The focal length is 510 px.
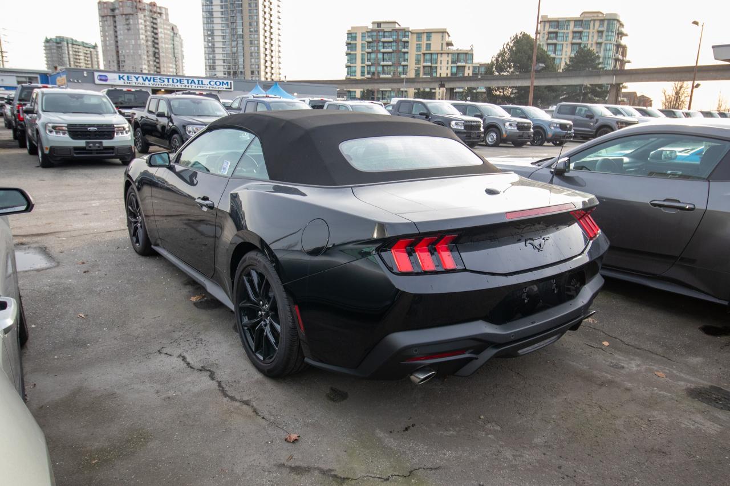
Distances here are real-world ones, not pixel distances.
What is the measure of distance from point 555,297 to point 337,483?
1485 mm

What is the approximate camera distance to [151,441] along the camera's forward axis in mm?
2572

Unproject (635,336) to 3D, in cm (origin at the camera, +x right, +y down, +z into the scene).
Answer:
(205, 71, 390)

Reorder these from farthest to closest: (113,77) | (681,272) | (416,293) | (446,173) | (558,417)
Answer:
(113,77)
(681,272)
(446,173)
(558,417)
(416,293)

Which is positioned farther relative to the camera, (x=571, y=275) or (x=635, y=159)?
(x=635, y=159)

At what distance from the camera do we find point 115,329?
3801 millimetres

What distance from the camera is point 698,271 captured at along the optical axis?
3.94 m

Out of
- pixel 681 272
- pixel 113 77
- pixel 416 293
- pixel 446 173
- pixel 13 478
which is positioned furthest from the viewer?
pixel 113 77

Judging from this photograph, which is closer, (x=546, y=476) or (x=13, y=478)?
(x=13, y=478)

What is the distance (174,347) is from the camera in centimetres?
354

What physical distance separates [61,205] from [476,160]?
6926mm

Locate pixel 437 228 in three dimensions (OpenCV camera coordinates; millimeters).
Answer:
(331, -67, 2344)

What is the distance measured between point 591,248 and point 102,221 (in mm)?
6366

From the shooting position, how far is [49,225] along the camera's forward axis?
264 inches

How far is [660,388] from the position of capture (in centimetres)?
316

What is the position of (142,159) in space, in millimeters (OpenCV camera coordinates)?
(-2240, -838, 5180)

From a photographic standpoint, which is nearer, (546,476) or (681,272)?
(546,476)

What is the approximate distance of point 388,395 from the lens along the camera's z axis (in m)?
3.06

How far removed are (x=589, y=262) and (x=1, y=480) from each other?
284cm

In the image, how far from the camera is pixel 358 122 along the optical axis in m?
3.50

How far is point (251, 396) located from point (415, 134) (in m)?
2.08

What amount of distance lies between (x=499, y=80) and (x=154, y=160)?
77.1 m

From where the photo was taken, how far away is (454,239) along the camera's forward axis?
7.97 feet
